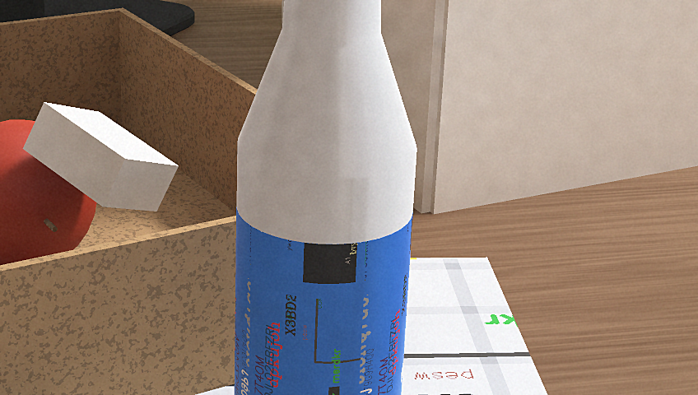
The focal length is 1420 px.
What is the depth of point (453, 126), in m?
0.75
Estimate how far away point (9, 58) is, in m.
0.81
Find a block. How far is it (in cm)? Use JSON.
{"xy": [100, 158], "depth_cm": 60.9}
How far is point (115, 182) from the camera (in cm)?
60.5
